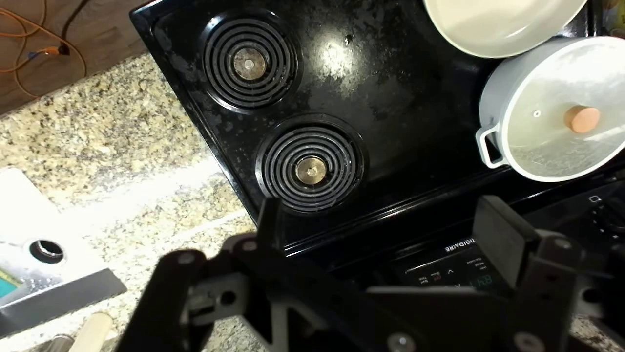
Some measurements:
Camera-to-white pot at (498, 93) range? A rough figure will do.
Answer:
approximately 0.62 metres
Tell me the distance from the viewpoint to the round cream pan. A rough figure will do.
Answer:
approximately 0.62 metres
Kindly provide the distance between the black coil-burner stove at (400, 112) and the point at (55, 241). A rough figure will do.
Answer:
approximately 0.96 metres
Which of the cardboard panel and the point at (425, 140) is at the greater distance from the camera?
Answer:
can't see any cardboard panel
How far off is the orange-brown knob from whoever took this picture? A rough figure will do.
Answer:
approximately 0.57 metres
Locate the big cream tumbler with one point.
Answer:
not in the image
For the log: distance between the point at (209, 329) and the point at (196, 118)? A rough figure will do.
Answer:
approximately 0.60 metres
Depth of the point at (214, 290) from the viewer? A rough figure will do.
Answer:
approximately 0.11 metres
